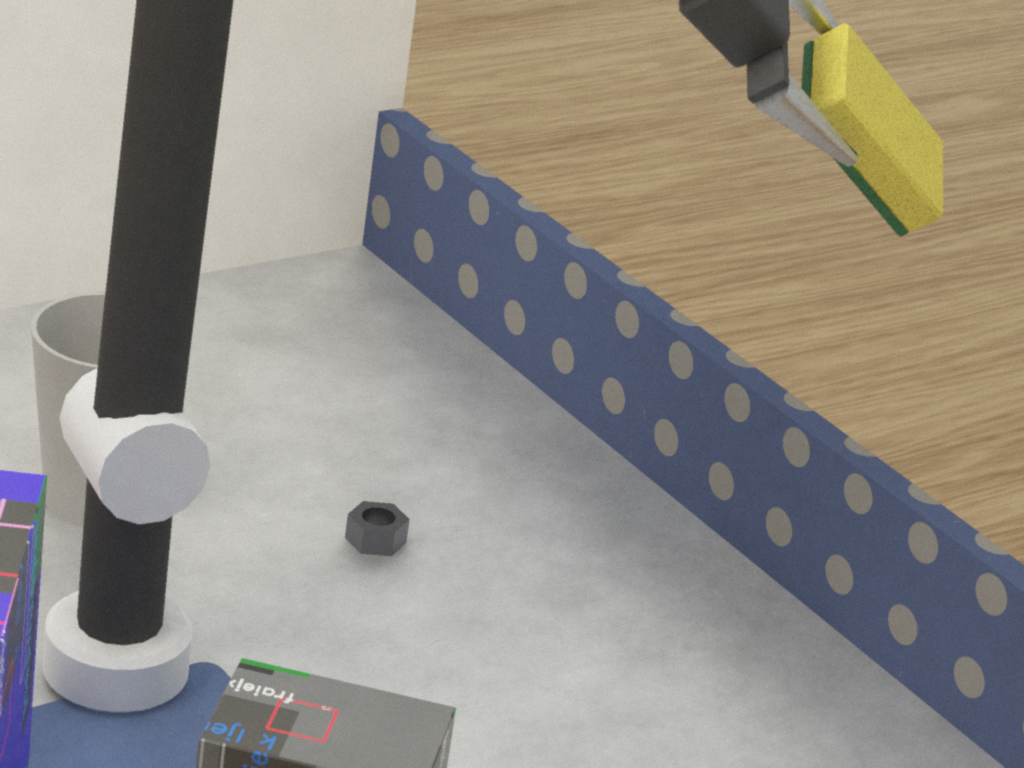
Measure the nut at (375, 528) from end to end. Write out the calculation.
Physical size ≈ 3.6 cm
Endpoints: (346, 526), (407, 531)
Size in the image = √((407 - 346)² + (531 - 526)²) = 61 px
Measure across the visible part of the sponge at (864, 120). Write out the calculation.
Physical size ≈ 12.1 cm
Endpoints: (804, 45), (941, 216)
Size in the image = √((941 - 804)² + (216 - 45)²) = 219 px
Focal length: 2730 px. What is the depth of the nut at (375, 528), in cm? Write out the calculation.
Distance = focal length · physical size / size in the image = 2730 · 3.6 / 61 = 161.1 cm
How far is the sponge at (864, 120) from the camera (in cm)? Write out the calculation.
Distance = focal length · physical size / size in the image = 2730 · 12.1 / 219 = 150.8 cm
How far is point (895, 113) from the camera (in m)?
1.50
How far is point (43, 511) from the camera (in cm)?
124.8
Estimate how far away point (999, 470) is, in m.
3.54
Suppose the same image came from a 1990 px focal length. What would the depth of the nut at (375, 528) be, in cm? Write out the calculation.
Distance = focal length · physical size / size in the image = 1990 · 3.6 / 61 = 117.4 cm
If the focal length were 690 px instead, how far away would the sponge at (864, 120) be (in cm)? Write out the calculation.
Distance = focal length · physical size / size in the image = 690 · 12.1 / 219 = 38.1 cm
